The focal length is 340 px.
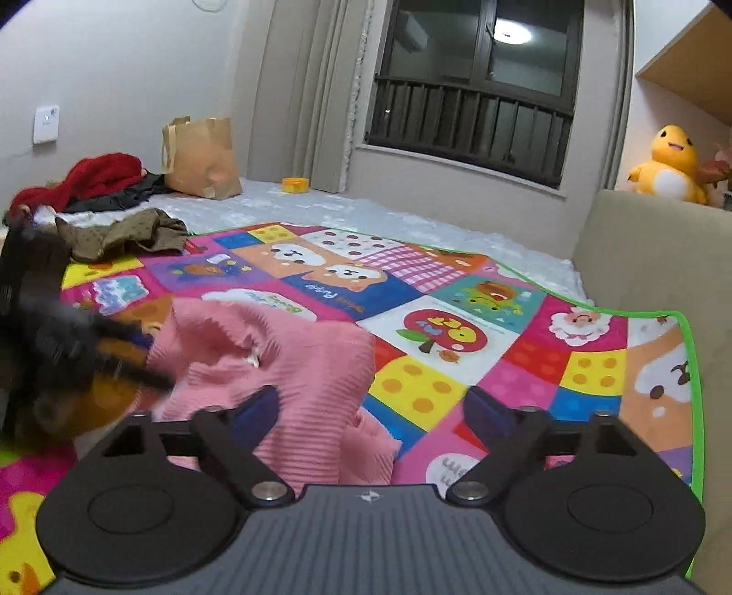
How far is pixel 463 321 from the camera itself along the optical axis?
55.3 centimetres

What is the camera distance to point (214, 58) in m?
1.42

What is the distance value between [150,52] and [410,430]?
76.89 inches

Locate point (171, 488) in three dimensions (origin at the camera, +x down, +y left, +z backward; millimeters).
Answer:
(34, 38, -50)

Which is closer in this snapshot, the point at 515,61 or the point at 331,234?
the point at 331,234

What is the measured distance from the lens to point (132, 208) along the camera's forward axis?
3.095 feet

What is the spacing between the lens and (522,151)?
1943 millimetres

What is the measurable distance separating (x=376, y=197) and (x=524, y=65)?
1.44m

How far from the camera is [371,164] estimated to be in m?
2.27

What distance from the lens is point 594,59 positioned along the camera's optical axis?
1.35m

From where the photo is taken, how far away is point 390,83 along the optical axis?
2084mm

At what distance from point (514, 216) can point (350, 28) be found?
1.79 m

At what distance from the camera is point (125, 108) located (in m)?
1.12

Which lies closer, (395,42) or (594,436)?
(594,436)

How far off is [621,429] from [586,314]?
576 millimetres

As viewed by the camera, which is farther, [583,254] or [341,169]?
[341,169]

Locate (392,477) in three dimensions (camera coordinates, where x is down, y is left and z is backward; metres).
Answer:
(0.147, -0.019, -0.268)
